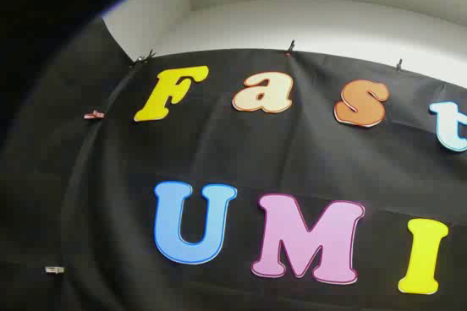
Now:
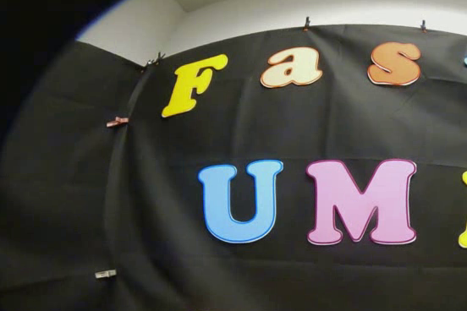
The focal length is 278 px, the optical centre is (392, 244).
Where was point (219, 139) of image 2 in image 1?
[182, 155]
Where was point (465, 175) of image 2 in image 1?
[411, 223]
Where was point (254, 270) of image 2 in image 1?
[196, 292]
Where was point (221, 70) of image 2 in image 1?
[199, 82]
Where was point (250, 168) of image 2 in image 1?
[206, 190]
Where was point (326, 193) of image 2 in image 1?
[274, 226]
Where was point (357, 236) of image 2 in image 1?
[299, 272]
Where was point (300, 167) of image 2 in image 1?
[253, 197]
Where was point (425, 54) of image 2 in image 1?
[393, 96]
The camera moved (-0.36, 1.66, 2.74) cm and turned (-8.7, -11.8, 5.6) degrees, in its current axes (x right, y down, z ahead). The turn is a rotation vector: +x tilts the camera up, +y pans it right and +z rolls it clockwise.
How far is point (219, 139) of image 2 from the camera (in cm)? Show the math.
In image 1: (182, 155)
Lens distortion: too large to triangulate
Depth ≈ 78.7 cm
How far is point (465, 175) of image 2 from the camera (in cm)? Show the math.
In image 1: (411, 223)
Lens distortion: too large to triangulate
Depth ≈ 92.4 cm
